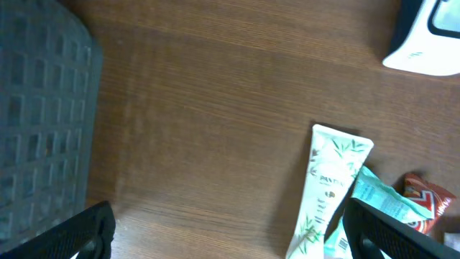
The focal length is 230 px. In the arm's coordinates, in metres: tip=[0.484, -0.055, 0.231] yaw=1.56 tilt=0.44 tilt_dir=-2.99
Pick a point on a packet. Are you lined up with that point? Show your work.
Packet: at (428, 195)
Spot straight below the gripper: (242, 149)
Gap right in the picture ≈ 0.237 m
Gap up in the picture ≈ -0.051 m
Picture right, in the arm's axes = (cos(yaw), sin(yaw)) = (cos(1.56), sin(1.56)) = (0.011, 1.000)
Picture up, in the arm's axes = (-sin(yaw), cos(yaw)) = (-1.000, 0.011)
Move = gap right × picture right + gap up × picture up = 0.237 × (0.011, 1.000) + (-0.051) × (-1.000, 0.011) = (0.054, 0.236) m
Goal = tip + move = (0.484, -0.055) + (0.054, 0.236) = (0.538, 0.181) m
Length of the move = √(0.054² + 0.236²) = 0.242 m
Lined up (within 0.02 m)? 0.242 ≥ 0.02, so no
